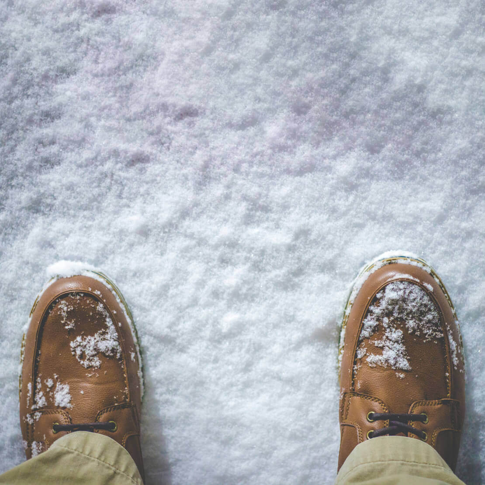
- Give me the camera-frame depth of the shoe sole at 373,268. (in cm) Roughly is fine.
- 44 centimeters.
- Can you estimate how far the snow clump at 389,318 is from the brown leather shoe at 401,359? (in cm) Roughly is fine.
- 4 centimeters.
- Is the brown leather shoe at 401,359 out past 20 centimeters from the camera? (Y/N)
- Y.
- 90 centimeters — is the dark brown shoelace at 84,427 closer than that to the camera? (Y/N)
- Y.
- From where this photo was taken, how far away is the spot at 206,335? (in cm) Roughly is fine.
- 45 centimeters.
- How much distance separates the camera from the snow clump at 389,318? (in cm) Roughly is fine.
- 43 centimeters.
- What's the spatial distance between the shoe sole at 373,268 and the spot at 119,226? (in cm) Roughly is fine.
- 23 centimeters.
